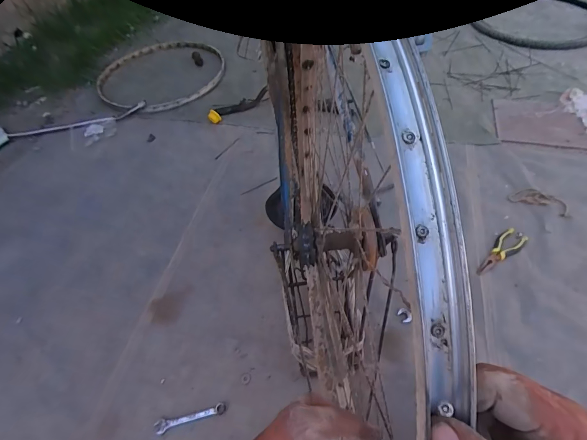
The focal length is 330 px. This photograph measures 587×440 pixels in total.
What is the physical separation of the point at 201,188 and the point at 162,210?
5.35 inches

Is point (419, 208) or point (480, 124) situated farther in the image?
point (480, 124)

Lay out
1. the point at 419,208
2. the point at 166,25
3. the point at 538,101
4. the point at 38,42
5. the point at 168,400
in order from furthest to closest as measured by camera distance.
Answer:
1. the point at 166,25
2. the point at 38,42
3. the point at 538,101
4. the point at 168,400
5. the point at 419,208

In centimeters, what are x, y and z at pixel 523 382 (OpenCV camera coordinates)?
(11.7, 8.2, 16.8)

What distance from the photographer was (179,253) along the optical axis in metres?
0.92

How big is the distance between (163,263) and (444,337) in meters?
0.85

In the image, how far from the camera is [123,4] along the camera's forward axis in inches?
61.11

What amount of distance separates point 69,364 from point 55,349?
0.06m

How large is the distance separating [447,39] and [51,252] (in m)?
1.70

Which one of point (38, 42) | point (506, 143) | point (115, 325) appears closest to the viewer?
point (115, 325)

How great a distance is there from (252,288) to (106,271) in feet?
1.25

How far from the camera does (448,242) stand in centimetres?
16.2

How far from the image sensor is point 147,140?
1135 mm

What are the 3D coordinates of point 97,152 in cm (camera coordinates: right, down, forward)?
(-61.7, -21.2, 104.7)

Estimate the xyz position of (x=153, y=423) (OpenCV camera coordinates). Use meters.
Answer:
(-0.294, 0.426, 0.698)

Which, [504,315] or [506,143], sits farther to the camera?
[506,143]

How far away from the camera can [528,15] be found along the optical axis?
151.6 cm

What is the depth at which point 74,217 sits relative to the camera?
97.4 centimetres

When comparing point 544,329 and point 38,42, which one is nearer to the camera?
point 544,329

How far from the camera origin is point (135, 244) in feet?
2.90

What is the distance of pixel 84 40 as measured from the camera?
1352 mm

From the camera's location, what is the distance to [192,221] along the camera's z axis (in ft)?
3.18

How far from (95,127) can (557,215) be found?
4.751 ft
